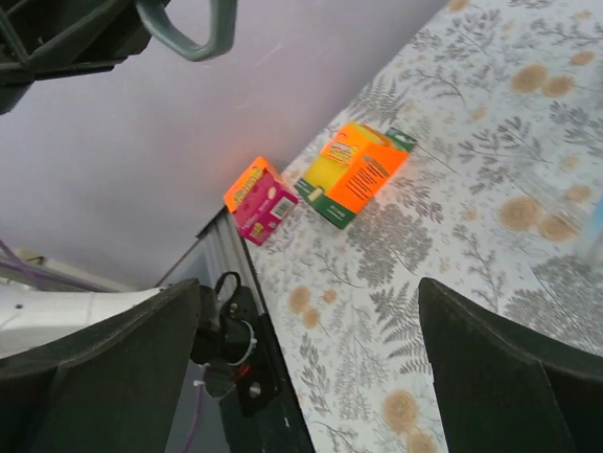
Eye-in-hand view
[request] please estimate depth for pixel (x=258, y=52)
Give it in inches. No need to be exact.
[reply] 26 in
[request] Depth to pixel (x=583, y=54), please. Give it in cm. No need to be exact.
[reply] 45 cm
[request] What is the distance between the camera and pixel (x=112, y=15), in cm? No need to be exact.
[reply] 19 cm
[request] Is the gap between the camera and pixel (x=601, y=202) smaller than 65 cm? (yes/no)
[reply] Yes
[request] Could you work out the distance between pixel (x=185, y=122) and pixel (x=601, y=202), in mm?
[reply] 598 mm
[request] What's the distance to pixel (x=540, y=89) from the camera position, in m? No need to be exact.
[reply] 0.47 m
